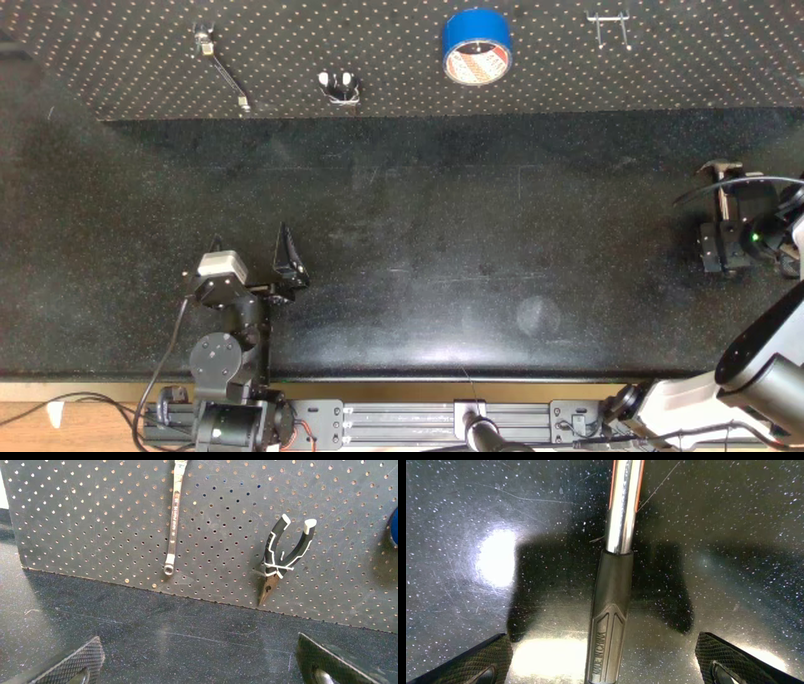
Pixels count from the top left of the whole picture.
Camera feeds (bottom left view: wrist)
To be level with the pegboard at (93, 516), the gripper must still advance 257 millimetres.
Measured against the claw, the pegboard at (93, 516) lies left.
